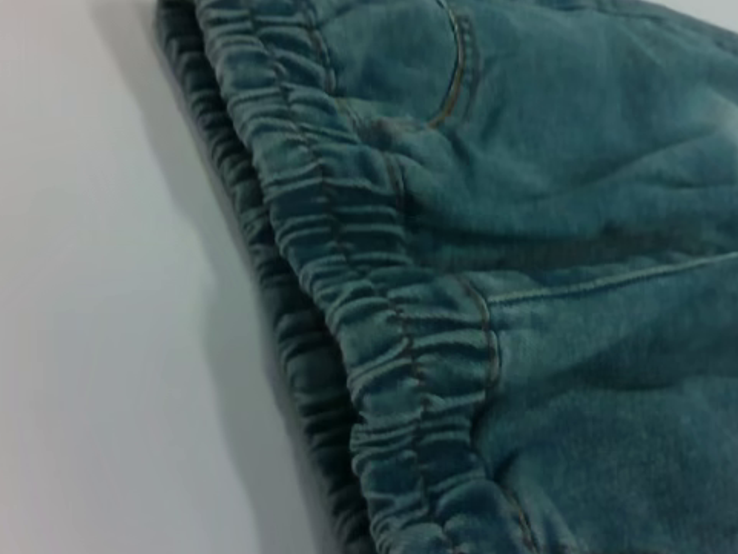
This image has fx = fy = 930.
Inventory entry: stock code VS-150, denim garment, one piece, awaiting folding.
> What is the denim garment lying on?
It is lying on a plain white surface.
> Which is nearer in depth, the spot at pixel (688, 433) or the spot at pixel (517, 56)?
spot at pixel (688, 433)
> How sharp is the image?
The image is somewhat soft and blurry, with little fine detail.
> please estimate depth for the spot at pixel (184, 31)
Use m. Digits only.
0.272
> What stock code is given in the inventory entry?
VS-150
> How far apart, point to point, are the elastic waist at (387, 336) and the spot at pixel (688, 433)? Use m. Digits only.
0.104
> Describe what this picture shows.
A blue denim garment with a gathered, stretchy waistband and visible seams lies on a plain white surface.
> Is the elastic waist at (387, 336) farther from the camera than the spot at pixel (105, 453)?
yes
